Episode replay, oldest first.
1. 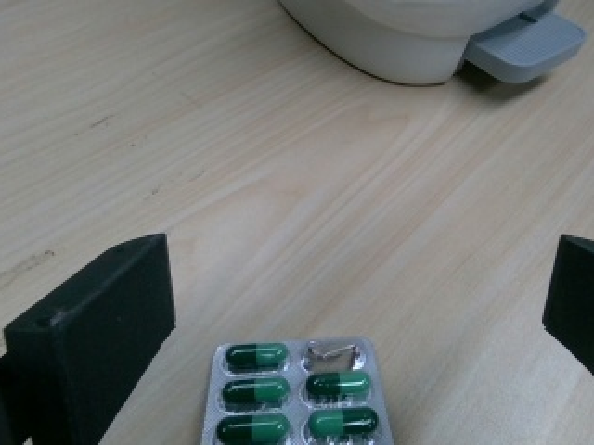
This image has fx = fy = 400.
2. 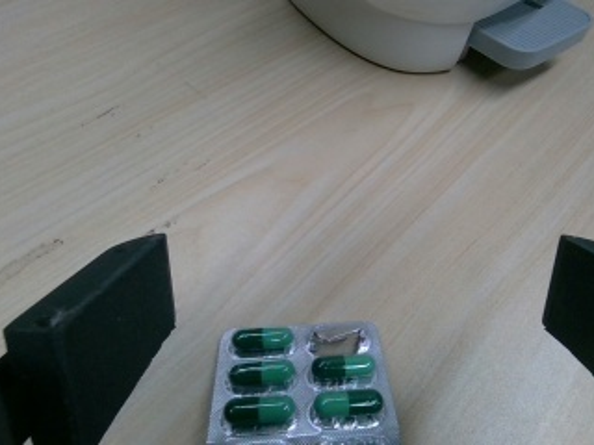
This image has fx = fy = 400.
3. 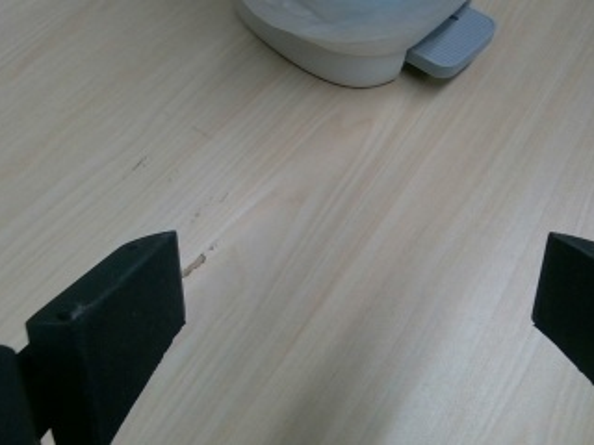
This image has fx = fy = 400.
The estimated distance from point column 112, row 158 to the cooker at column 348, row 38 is 0.17m.
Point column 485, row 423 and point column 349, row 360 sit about 0.07m from each other.
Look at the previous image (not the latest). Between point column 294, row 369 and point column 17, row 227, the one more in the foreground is point column 294, row 369.
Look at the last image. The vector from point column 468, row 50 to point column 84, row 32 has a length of 0.30m.
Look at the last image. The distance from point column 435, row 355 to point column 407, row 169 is 0.12m.
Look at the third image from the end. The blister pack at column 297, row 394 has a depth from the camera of 0.13m.
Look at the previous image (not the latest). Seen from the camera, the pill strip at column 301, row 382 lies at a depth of 0.13m.
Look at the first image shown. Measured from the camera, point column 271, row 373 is 0.14m away.
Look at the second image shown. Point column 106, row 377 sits 0.07m from the camera.
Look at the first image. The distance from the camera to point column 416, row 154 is 0.21m.
